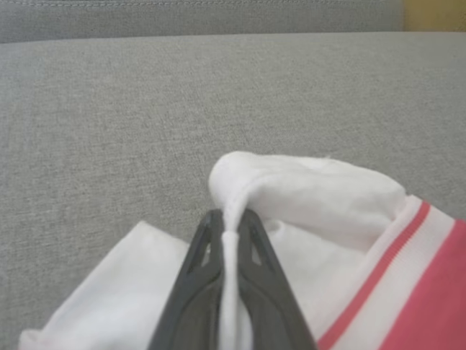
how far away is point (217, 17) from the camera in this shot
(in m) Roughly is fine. 0.39 meters
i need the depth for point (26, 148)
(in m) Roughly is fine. 0.16 meters
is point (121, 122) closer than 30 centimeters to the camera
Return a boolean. true
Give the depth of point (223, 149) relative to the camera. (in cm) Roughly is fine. 18 centimeters
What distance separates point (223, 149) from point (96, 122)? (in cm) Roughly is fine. 7 centimeters
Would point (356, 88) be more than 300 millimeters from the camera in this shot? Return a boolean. false
